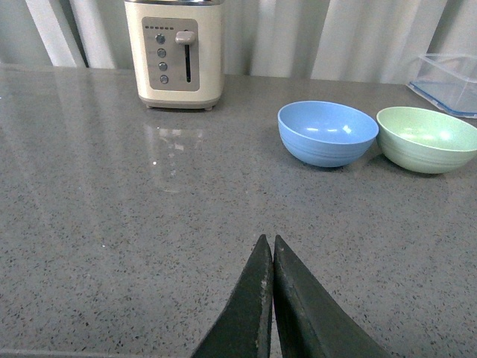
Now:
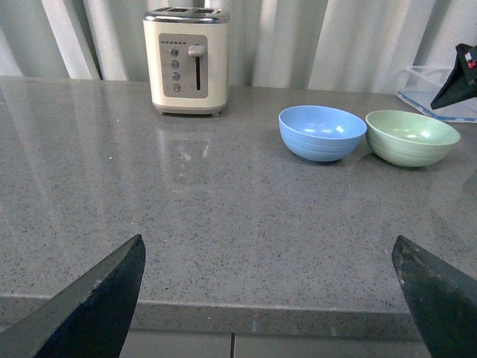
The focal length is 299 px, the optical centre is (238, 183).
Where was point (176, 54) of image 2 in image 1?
[162, 41]
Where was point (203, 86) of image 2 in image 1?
[194, 78]
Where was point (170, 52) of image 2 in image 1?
[155, 39]
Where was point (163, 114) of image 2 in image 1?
[150, 108]
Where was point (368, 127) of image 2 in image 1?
[380, 129]
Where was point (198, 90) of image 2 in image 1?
[188, 82]
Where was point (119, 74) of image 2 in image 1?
[106, 61]
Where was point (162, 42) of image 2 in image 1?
[146, 27]
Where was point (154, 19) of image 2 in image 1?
[136, 0]
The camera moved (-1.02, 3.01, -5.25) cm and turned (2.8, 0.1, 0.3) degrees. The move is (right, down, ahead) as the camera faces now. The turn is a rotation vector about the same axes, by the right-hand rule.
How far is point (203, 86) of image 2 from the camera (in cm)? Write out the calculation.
Same point in image 1: (194, 78)
Lens distortion: small
With the camera's turn undone = (194, 78) rotated by (-2.8, -0.1, -0.3) degrees = (194, 94)
Disparity in x = 194 - 203 = -9 px, too small to triangulate
Estimated depth ≈ 55.6 cm
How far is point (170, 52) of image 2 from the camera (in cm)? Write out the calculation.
Same point in image 1: (155, 39)
Lens distortion: small
With the camera's turn undone = (155, 39) rotated by (-2.8, -0.1, -0.3) degrees = (156, 57)
Disparity in x = 156 - 170 = -14 px
Pixels from centre = 156 - 238 = -82 px
Depth = (focal length * move right - pixels from centre * move ahead) / disparity = (299 * (-1.02) - (-82) * (-5.25)) / (-14) = (-304.98 - 430.5) / (-14) = -735.48 / (-14) = 52.5 cm
